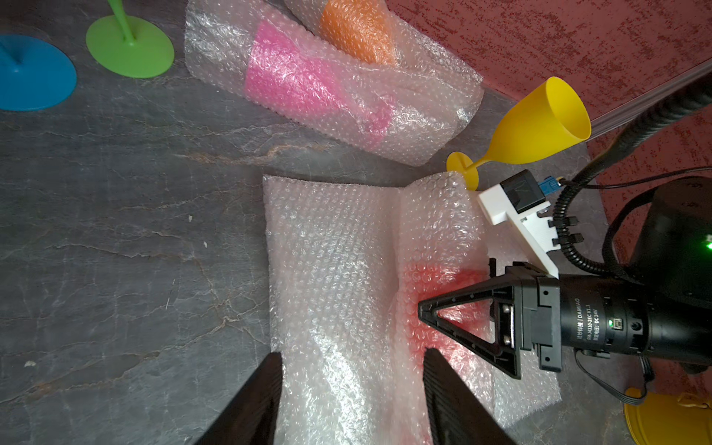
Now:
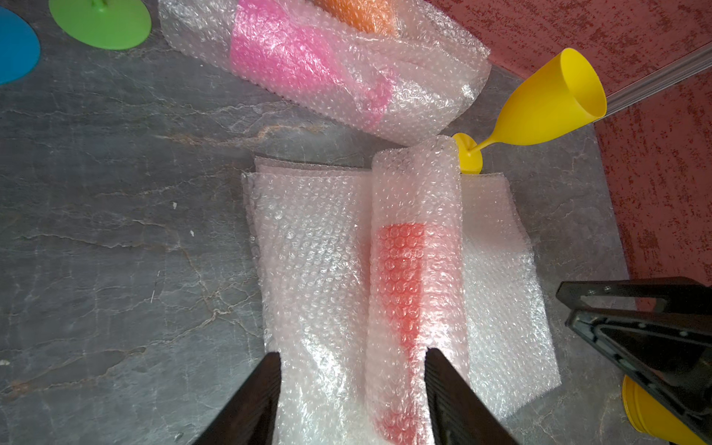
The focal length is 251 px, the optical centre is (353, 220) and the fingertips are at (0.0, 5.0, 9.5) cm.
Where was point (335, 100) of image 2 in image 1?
[339, 123]
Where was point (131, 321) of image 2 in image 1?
[147, 326]
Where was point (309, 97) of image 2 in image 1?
[316, 120]
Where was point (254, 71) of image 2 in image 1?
[267, 97]
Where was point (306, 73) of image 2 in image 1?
[313, 99]
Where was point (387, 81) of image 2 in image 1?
[387, 106]
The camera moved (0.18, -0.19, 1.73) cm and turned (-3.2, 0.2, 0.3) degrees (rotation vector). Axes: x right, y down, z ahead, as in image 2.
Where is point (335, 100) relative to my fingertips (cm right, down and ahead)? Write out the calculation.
In image 1: (339, 123)
Lens distortion: small
With the camera's turn undone = (339, 123) rotated by (3.2, -0.2, -0.3) degrees = (337, 107)
Shift in y = 107 − 100 = 7 px, too small to triangulate
Depth ≈ 28.1 cm
Right of the camera ≈ -2.0 cm
Down from the camera ≈ -12.6 cm
From the fingertips = (right, down, depth) − fingertips = (-2.0, -12.6, 28.1) − (0.0, 5.0, 9.5) = (-2.0, -17.6, 18.6) cm
If I closed now, would that point be between the fingertips? no
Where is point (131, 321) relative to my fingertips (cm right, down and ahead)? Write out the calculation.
In image 1: (147, 326)
Lens distortion: small
With the camera's turn undone = (147, 326) rotated by (3.2, -0.2, -0.3) degrees = (151, 311)
Shift in x = 151 − 131 = 20 px
Pixels from centre = 151 − 353 = -202 px
Depth = (focal length × move right − pixels from centre × move ahead) ÷ shift = (251 × 0.18 − (-202) × 1.73) ÷ 20 = (45.18 − (-349.46)) ÷ 20 = 394.64 ÷ 20 = 19.7 cm
Right of the camera ≈ -17.5 cm
Down from the camera ≈ 7.4 cm
From the fingertips = (right, down, depth) − fingertips = (-17.5, 7.4, 19.7) − (0.0, 5.0, 9.5) = (-17.5, 2.4, 10.2) cm
If I closed now, would that point be between the fingertips? no
